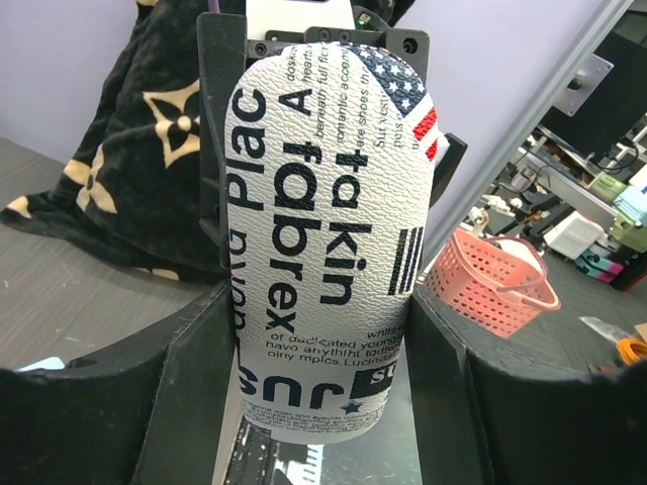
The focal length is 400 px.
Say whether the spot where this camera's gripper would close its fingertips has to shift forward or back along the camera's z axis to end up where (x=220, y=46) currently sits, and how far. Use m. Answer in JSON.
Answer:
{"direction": "forward", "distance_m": 0.029}

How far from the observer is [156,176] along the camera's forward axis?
609 mm

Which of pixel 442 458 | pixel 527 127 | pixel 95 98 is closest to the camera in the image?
pixel 442 458

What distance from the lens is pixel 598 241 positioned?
4.525 meters

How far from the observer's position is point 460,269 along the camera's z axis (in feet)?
3.012

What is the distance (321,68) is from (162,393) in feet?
0.281

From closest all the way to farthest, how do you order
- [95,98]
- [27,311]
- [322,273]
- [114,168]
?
[322,273] < [27,311] < [114,168] < [95,98]

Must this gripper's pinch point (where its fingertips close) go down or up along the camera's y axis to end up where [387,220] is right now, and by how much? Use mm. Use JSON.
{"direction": "up", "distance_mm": 24}

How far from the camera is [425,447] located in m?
0.111

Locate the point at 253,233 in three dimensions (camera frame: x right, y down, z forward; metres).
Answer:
(-0.021, -0.003, 0.118)

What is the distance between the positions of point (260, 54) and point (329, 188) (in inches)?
4.71

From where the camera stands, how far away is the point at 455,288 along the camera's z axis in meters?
0.931

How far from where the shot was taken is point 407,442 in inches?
26.39

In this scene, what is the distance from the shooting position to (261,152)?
10.8 centimetres

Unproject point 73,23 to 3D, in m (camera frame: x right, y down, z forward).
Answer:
(-0.469, -0.413, 0.734)

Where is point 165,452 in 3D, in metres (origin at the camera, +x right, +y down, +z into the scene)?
(-0.033, 0.043, 0.081)

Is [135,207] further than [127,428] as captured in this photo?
Yes

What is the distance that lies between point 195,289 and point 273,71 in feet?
2.224

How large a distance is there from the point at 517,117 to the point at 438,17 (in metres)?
0.237

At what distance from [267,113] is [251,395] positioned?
10.2 centimetres

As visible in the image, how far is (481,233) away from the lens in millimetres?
1527

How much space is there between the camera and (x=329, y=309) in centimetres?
12.6

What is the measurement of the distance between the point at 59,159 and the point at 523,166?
1143mm

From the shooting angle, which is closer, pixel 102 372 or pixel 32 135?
pixel 102 372

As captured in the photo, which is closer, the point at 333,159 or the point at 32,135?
the point at 333,159

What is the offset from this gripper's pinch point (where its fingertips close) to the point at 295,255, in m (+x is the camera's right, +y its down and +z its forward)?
(-0.006, -0.014, -0.031)

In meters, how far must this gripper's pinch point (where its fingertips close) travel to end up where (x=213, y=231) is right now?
0.068
